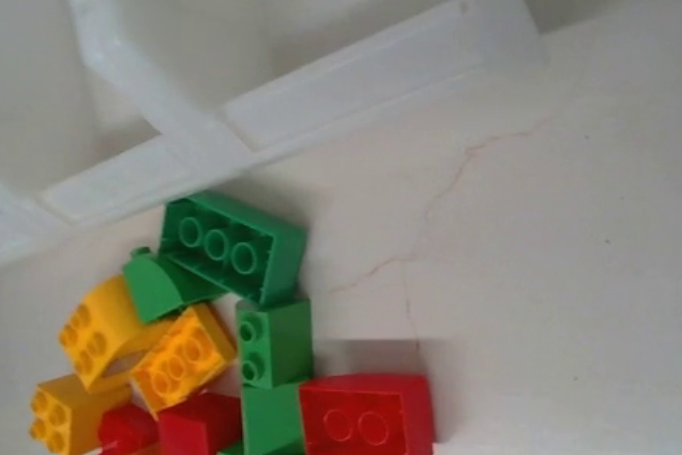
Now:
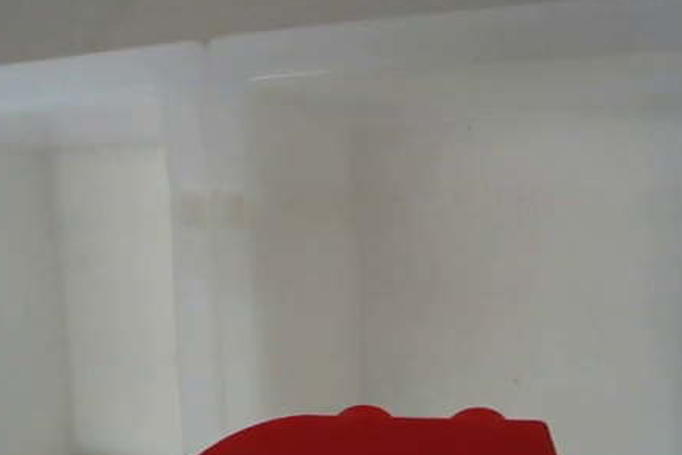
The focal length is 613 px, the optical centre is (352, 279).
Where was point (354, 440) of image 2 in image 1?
on the gripper
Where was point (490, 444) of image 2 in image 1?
on the gripper
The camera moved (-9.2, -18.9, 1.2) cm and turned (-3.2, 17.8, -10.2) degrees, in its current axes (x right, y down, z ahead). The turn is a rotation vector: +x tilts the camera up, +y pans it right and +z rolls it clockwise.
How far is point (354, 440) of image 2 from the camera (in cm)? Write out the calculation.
In image 1: it moves with the camera, so can't triangulate
Estimated depth ~ 8.0 cm
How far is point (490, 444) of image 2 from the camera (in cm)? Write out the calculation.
In image 1: it moves with the camera, so can't triangulate
Estimated depth ~ 7.9 cm
